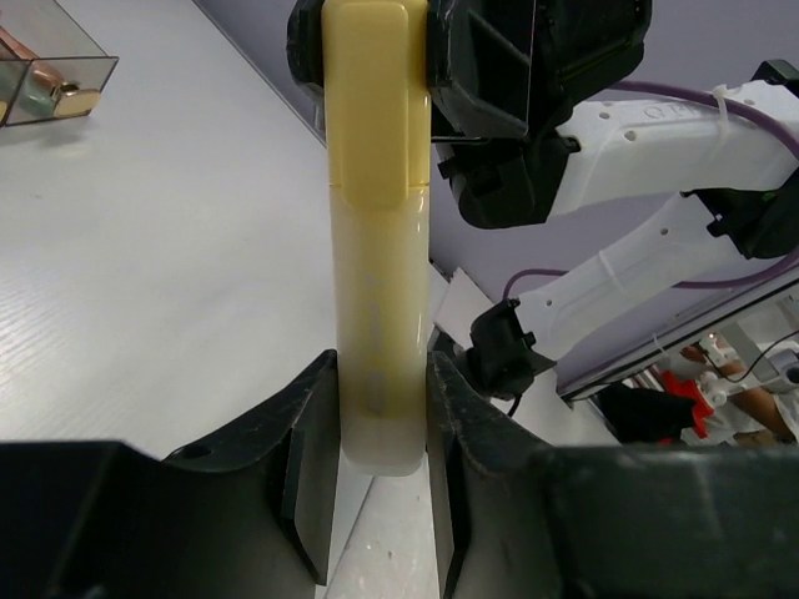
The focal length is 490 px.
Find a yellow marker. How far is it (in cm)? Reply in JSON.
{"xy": [372, 38], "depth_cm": 10.3}
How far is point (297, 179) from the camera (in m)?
0.62
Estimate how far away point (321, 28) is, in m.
0.11
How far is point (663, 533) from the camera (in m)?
0.03
